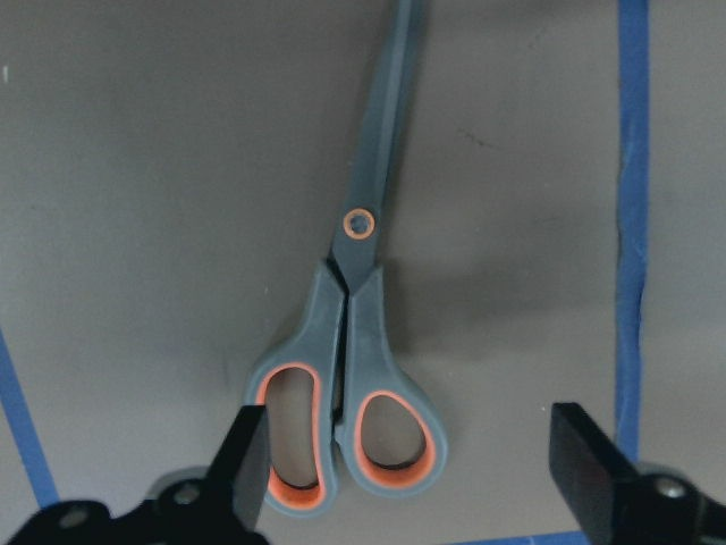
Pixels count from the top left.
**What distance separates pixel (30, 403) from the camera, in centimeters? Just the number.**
20.7

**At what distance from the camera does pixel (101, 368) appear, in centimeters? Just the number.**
20.3

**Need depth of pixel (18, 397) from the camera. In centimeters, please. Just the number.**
20.6

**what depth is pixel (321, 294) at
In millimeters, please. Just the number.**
190

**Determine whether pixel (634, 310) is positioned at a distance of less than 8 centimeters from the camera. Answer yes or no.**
No.

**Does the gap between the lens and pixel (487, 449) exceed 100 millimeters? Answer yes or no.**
Yes.

